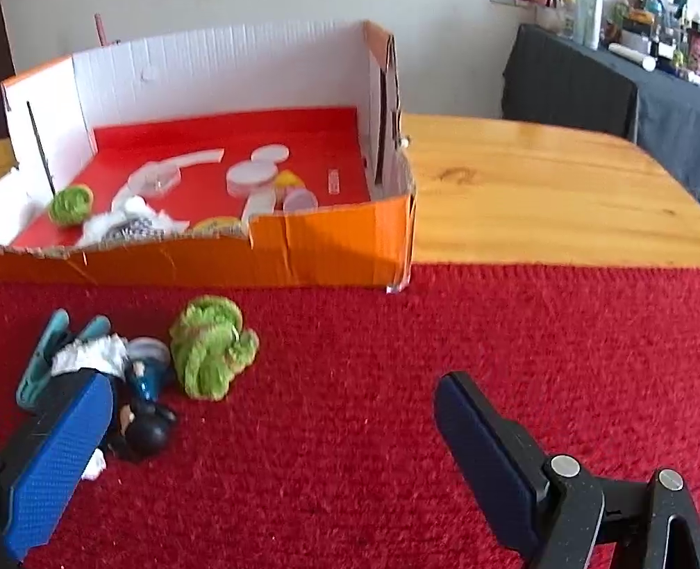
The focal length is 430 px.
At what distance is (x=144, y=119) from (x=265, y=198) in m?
0.171

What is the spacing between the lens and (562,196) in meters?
0.321

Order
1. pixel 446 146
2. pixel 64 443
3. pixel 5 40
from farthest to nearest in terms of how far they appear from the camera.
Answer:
pixel 5 40, pixel 446 146, pixel 64 443

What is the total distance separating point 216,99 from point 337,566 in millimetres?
361

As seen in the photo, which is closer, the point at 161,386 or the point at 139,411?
the point at 139,411

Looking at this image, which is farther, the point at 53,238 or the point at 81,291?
the point at 53,238

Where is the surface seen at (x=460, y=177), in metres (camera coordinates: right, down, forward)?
(0.092, -0.085, 0.338)

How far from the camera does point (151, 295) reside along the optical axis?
0.699ft

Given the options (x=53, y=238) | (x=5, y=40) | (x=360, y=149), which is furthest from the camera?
(x=5, y=40)

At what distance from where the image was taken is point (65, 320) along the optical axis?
7.36 inches

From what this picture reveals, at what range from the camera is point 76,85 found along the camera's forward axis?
312 mm

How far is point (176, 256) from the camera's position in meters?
0.187

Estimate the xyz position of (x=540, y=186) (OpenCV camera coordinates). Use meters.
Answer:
(0.165, -0.078, 0.333)

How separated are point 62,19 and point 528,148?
5.148ft

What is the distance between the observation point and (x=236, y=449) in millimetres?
152

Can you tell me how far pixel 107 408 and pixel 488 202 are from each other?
28.6 cm

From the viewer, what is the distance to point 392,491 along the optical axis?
0.469ft

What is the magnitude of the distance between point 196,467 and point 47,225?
232 mm

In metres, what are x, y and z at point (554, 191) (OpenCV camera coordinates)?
(0.176, -0.074, 0.329)

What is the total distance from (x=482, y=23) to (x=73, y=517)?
139.7 centimetres

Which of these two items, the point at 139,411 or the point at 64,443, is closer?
the point at 64,443

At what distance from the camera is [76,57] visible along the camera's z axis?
0.295 metres

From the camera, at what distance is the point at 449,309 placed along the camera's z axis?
214 millimetres
